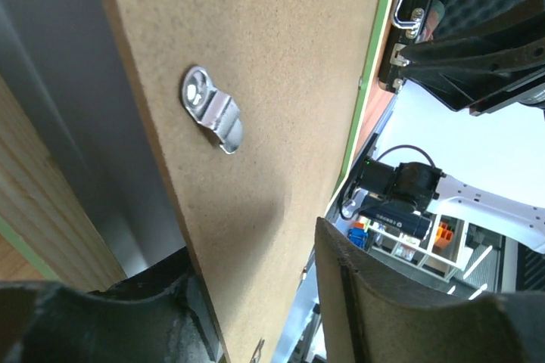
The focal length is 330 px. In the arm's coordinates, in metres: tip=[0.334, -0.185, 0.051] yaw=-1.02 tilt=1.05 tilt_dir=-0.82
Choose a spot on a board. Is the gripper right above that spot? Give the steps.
Board: pixel (267, 113)
Spot straight below the gripper: (266, 219)
Gap right in the image ~ -0.001 m
Gap up in the image ~ 0.055 m
Image right, in the arm's axes = (cos(yaw), sin(yaw)) = (cos(-1.02), sin(-1.02)) = (0.523, -0.852)
Image up, in the arm's axes = (-sin(yaw), cos(yaw)) = (0.852, 0.523)
Move = gap right * image right + gap up * image up = -0.001 * (0.523, -0.852) + 0.055 * (0.852, 0.523) = (0.046, 0.030) m
Target = tip + move = (0.334, -0.185) + (0.046, 0.030) = (0.380, -0.155) m
Length of the move = sqrt(0.046**2 + 0.030**2) = 0.055 m
Lined up (within 0.02 m)? 0.055 >= 0.02, so no
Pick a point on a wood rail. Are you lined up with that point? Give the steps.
Wood rail: pixel (2, 174)
Spot straight below the gripper: (266, 219)
Gap right in the image ~ -0.067 m
Gap up in the image ~ 0.057 m
Image right, in the arm's axes = (cos(yaw), sin(yaw)) = (cos(-1.02), sin(-1.02)) = (0.523, -0.852)
Image up, in the arm's axes = (-sin(yaw), cos(yaw)) = (0.852, 0.523)
Move = gap right * image right + gap up * image up = -0.067 * (0.523, -0.852) + 0.057 * (0.852, 0.523) = (0.014, 0.087) m
Target = tip + move = (0.334, -0.185) + (0.014, 0.087) = (0.348, -0.098) m
Length of the move = sqrt(0.014**2 + 0.087**2) = 0.088 m
Lined up (within 0.02 m)? 0.088 >= 0.02, so no
